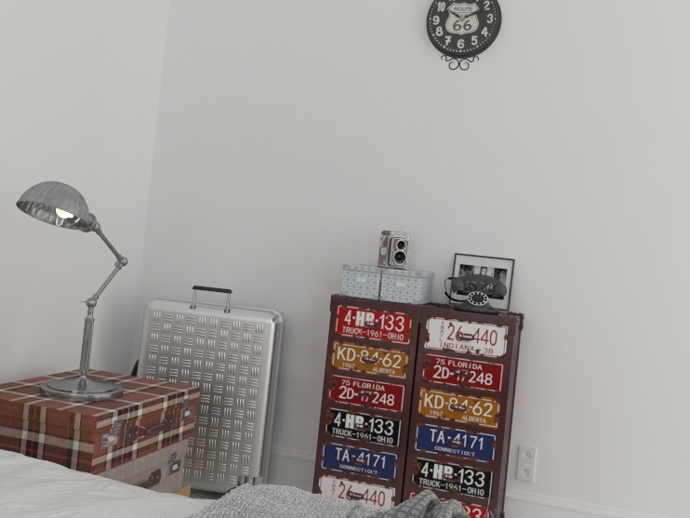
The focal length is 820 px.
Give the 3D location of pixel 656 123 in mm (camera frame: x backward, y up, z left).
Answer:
(-3254, 545, -1252)

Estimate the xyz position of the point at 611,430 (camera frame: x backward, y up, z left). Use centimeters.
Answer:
(-330, -68, -107)

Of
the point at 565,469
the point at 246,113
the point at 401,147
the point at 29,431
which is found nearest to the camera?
the point at 29,431

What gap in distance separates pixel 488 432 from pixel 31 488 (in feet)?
6.07

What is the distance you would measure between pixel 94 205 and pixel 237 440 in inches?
46.4

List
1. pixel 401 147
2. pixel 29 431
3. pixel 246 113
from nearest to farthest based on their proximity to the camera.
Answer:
pixel 29 431 < pixel 401 147 < pixel 246 113

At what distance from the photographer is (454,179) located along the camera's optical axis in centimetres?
351

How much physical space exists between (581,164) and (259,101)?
1.48m

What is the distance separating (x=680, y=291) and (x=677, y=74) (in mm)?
864

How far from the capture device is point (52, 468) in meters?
2.09

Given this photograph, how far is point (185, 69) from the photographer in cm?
392

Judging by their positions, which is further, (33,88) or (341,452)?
(341,452)

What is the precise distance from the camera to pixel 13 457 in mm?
2103

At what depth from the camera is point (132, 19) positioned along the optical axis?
3.69m

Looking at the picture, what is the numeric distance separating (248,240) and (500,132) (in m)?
1.24

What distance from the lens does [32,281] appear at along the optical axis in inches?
129

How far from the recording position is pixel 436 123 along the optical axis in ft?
11.6

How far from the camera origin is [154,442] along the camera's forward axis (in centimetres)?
289

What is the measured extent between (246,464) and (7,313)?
114 centimetres

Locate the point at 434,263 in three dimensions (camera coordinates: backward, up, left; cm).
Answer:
(-353, -2, -39)

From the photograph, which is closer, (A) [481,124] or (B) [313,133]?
(A) [481,124]

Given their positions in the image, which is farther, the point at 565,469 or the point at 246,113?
the point at 246,113

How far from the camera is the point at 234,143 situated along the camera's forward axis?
3.84 meters
